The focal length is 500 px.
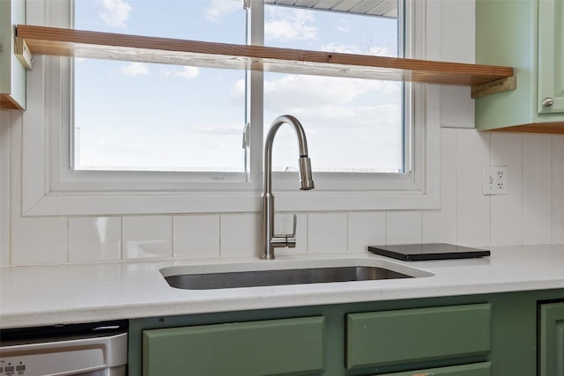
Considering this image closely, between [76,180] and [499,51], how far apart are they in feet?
4.88

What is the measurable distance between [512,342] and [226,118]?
1.08 meters

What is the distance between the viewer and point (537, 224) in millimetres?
1987

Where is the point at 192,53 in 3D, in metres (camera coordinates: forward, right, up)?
(1.41, -0.25, 0.38)

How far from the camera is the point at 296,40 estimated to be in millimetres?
1785

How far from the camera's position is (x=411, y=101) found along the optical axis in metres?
1.84

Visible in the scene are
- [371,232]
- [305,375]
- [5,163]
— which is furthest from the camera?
[371,232]

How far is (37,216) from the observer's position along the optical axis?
144cm

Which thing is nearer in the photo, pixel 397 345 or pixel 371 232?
pixel 397 345

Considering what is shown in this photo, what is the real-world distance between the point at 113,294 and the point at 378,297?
0.57 meters

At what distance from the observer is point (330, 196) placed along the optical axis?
172 centimetres

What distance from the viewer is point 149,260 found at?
60.4 inches

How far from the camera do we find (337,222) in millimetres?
1726

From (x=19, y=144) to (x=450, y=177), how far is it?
1438 mm

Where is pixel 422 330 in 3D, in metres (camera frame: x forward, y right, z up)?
(1.15, 0.32, -0.33)

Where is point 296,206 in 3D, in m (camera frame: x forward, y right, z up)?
(1.68, 0.05, -0.06)

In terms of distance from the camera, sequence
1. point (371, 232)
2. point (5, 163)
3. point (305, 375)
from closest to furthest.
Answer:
1. point (305, 375)
2. point (5, 163)
3. point (371, 232)

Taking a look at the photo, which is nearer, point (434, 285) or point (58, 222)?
point (434, 285)

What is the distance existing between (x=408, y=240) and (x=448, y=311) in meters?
0.64

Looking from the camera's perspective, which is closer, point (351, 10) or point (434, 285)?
point (434, 285)

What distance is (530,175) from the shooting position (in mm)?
1969

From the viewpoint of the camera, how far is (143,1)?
1.63m

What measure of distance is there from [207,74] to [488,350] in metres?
1.17
